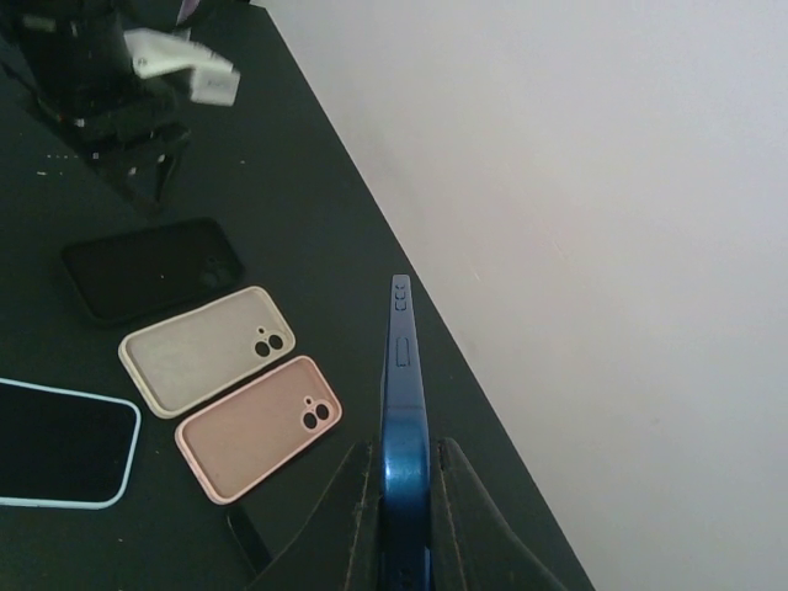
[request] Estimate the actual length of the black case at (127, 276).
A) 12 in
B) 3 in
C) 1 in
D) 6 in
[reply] D)
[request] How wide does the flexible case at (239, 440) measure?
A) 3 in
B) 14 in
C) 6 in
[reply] A)
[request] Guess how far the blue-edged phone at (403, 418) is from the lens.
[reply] 3 in
